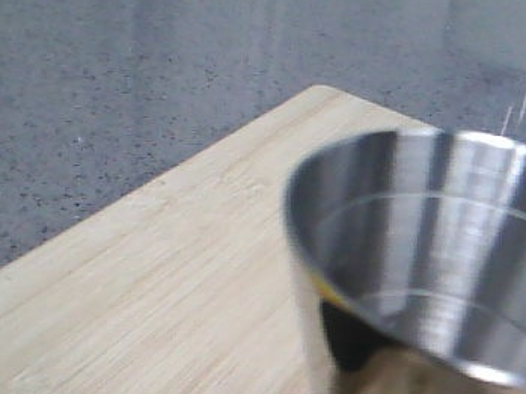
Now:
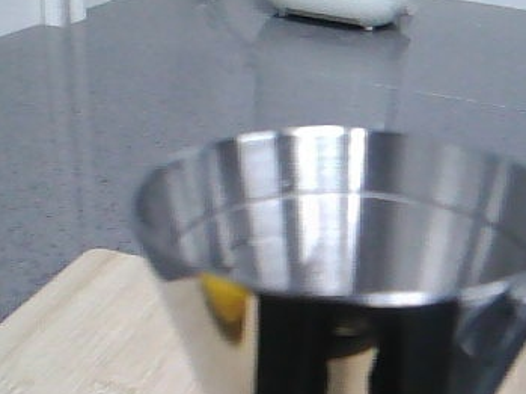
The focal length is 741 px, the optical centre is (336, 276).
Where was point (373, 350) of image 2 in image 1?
moved
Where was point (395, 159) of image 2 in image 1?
moved
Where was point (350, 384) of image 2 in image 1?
moved
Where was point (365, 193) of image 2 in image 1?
moved
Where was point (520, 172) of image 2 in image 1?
moved
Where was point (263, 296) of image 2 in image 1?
moved
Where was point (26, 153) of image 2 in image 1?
[248, 1]
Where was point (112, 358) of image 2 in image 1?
hidden
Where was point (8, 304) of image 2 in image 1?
[235, 122]
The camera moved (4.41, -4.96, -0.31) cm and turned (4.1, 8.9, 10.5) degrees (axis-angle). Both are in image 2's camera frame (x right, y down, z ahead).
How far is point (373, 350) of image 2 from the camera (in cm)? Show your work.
Match in image 1: it moved, so can't triangulate
Depth by eye: about 6.5 cm
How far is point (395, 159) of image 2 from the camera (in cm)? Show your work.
Match in image 1: it moved, so can't triangulate
Depth by eye: about 10.8 cm
